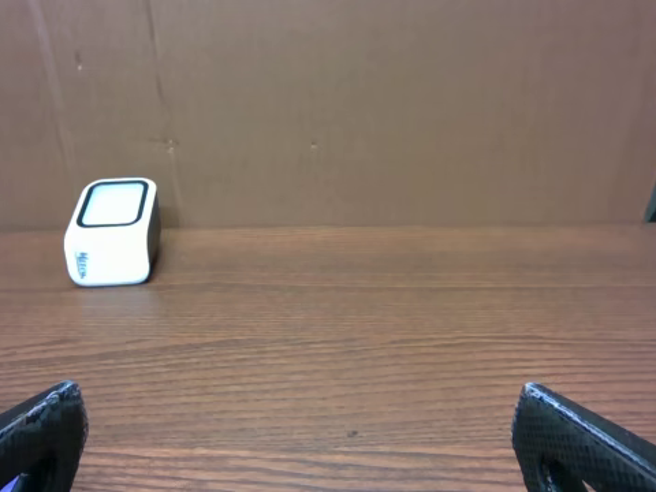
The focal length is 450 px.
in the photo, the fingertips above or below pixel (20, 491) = above
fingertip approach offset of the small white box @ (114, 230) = 37.5 centimetres
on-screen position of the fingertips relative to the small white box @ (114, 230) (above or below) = below
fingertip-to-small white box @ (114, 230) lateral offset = 20.3 centimetres left
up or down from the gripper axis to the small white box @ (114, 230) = down
